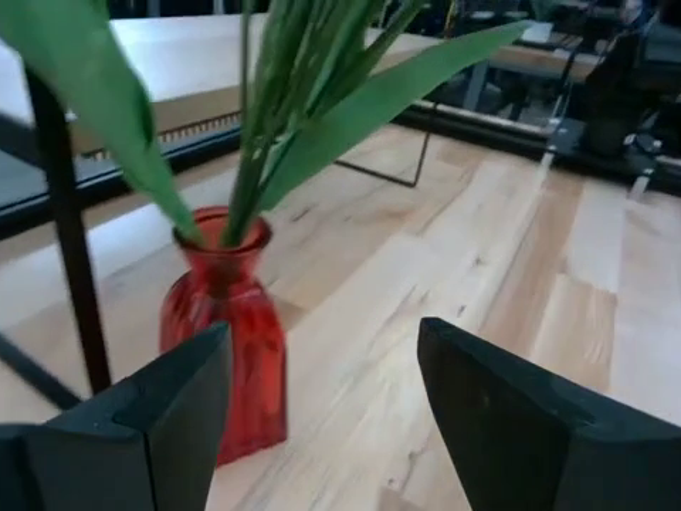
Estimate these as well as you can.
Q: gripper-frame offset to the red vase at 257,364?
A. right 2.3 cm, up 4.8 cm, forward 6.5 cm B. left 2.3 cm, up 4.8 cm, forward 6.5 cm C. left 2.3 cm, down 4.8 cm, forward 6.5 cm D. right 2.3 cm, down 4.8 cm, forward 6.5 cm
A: C
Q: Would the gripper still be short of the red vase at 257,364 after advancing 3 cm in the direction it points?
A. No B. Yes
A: B
